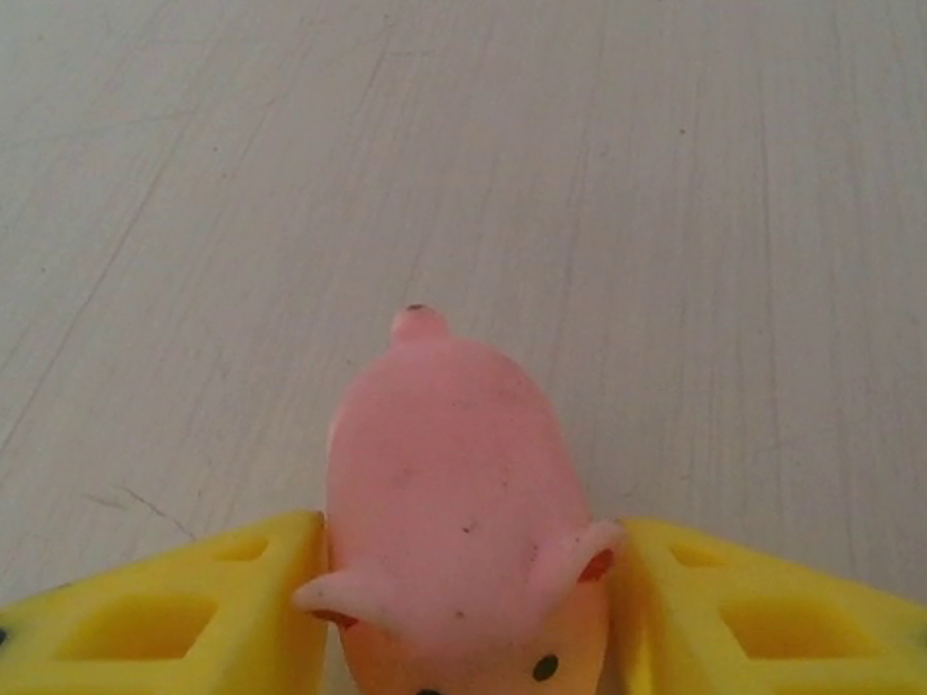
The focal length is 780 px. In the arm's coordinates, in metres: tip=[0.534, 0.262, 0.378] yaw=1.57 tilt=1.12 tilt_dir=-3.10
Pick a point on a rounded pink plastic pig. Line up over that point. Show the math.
Rounded pink plastic pig: pixel (458, 466)
Where the gripper would land: (470, 553)
Offset right in the image ~ 0.001 m
Offset up in the image ~ 0.003 m
Image right, in the arm's axes = (cos(yaw), sin(yaw)) = (cos(1.57), sin(1.57)) = (0.001, 1.000)
Image up, in the arm's axes = (-sin(yaw), cos(yaw)) = (-1.000, 0.001)
Move = offset right * image right + offset up * image up = 0.001 * (0.001, 1.000) + 0.003 * (-1.000, 0.001) = (-0.003, 0.001) m
Target = tip + move = (0.534, 0.262) + (-0.003, 0.001) = (0.531, 0.263) m
Length of the move = sqrt((-0.003)**2 + 0.001**2) = 0.003 m
Lined up already (within 0.02 m)? 0.003 < 0.02, so yes
